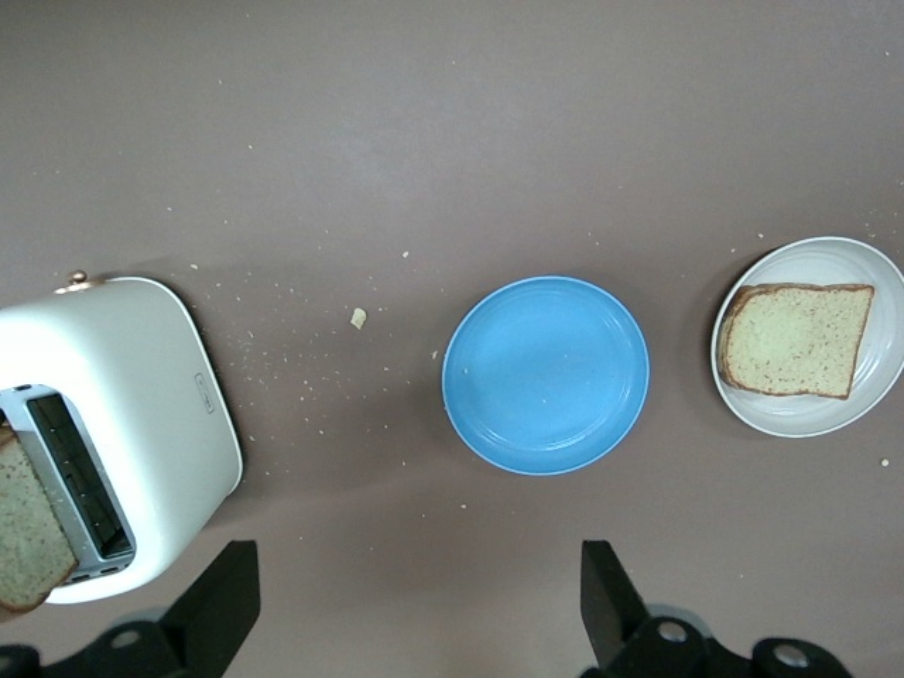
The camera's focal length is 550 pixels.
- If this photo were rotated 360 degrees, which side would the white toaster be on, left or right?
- Left
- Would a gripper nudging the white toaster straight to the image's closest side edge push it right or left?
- Left
